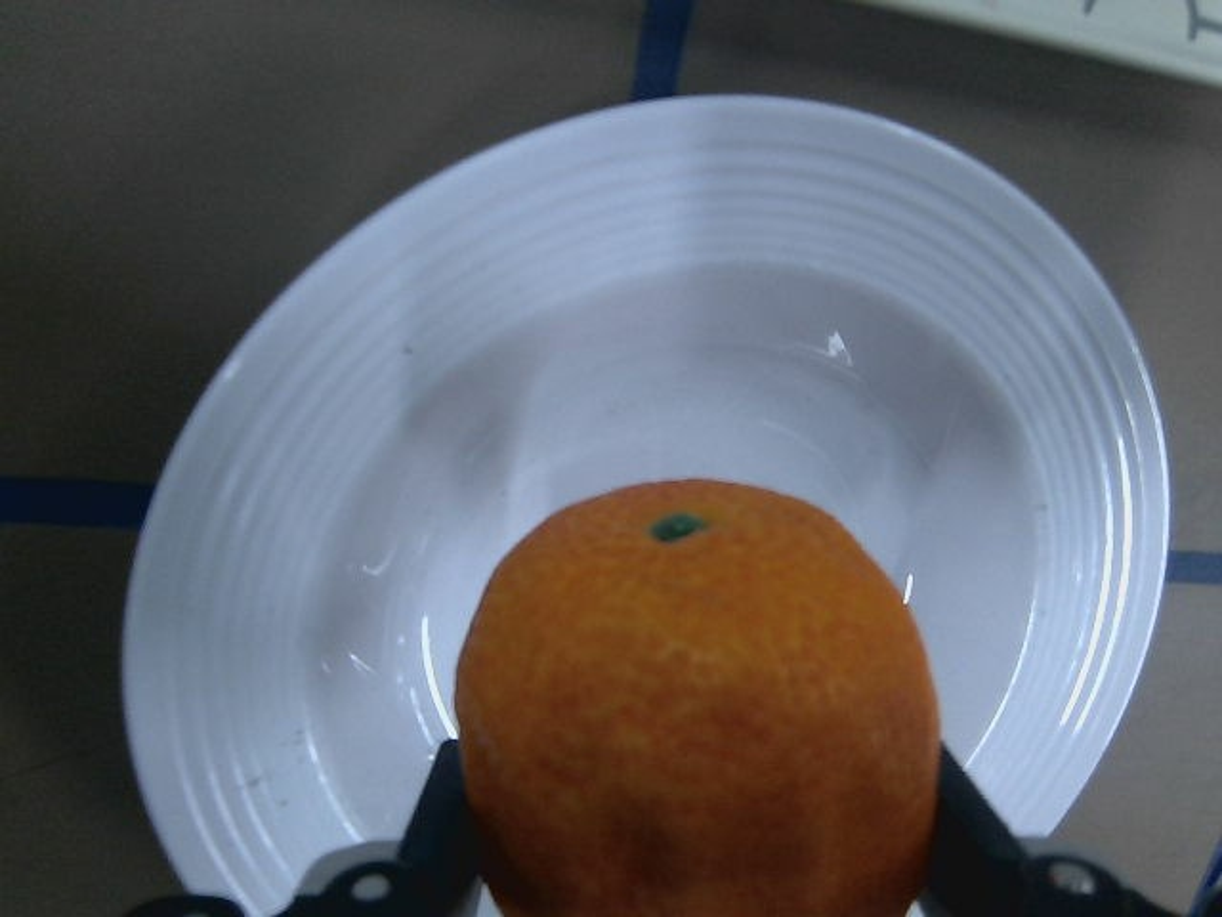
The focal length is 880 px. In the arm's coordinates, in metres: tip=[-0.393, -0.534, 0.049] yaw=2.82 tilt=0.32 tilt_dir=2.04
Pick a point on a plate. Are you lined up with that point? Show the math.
Plate: pixel (783, 295)
Going straight down, the gripper lands at: (624, 649)
Offset right in the picture ≈ 0.028 m
Offset up in the picture ≈ 0.082 m
Picture right, in the arm's axes = (cos(yaw), sin(yaw)) = (cos(2.82), sin(2.82)) = (-0.949, 0.316)
Picture up, in the arm's axes = (-sin(yaw), cos(yaw)) = (-0.316, -0.949)
Move = offset right × picture right + offset up × picture up = 0.028 × (-0.949, 0.316) + 0.082 × (-0.316, -0.949) = (-0.052, -0.069) m
Target = tip + move = (-0.393, -0.534) + (-0.052, -0.069) = (-0.445, -0.603) m
Distance to move = √((-0.052)² + (-0.069)²) = 0.086 m
Lined up (within 0.02 m)? 0.086 ≥ 0.02, so no
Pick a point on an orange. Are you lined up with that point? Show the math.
Orange: pixel (697, 707)
Going straight down, the gripper lands at: (624, 649)
Offset right in the picture ≈ -0.011 m (measured in the arm's xy plane; from this camera angle, the point appears right of the landing spot)
Offset up in the picture ≈ 0.042 m (measured in the arm's xy plane; from this camera angle, the point appears below the landing spot)
Picture right, in the arm's axes = (cos(yaw), sin(yaw)) = (cos(2.82), sin(2.82)) = (-0.949, 0.316)
Picture up, in the arm's axes = (-sin(yaw), cos(yaw)) = (-0.316, -0.949)
Move = offset right × picture right + offset up × picture up = -0.011 × (-0.949, 0.316) + 0.042 × (-0.316, -0.949) = (-0.003, -0.043) m
Target = tip + move = (-0.393, -0.534) + (-0.003, -0.043) = (-0.396, -0.577) m
Distance to move = √((-0.003)² + (-0.043)²) = 0.043 m
Lined up (within 0.02 m)? 0.043 ≥ 0.02, so no
